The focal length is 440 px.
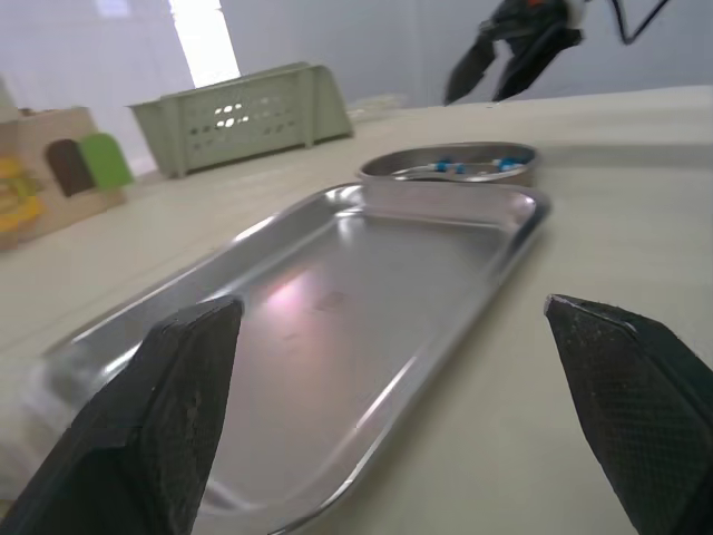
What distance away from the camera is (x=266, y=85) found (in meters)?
0.640

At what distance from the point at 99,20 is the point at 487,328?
3.341 ft

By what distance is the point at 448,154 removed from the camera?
0.458 meters

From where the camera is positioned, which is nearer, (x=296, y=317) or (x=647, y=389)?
(x=647, y=389)

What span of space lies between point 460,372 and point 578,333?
11.1cm

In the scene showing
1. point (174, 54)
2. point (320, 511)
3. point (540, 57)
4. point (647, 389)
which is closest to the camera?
point (647, 389)

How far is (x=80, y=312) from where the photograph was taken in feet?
1.051

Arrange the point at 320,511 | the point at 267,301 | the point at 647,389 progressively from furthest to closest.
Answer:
the point at 267,301 > the point at 320,511 > the point at 647,389

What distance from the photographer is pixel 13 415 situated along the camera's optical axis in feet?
0.710

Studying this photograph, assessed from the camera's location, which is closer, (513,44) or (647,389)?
(647,389)

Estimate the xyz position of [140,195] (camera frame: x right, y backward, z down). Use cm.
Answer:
(-32.5, -62.7, -10.7)

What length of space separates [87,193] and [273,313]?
44.6 cm

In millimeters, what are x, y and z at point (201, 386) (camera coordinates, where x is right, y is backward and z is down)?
(-28, -74, 20)

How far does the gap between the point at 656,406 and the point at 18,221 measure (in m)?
0.632

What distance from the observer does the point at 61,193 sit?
0.549 m

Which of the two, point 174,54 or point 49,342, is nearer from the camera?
point 49,342

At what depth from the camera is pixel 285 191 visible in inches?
19.77

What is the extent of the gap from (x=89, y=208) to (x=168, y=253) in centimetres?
27.0

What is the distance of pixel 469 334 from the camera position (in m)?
0.218

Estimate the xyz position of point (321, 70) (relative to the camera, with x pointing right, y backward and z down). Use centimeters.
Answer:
(-6.4, -64.8, -29.6)

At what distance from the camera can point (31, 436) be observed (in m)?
0.200

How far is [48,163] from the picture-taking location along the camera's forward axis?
0.531m

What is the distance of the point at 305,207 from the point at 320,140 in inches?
13.76
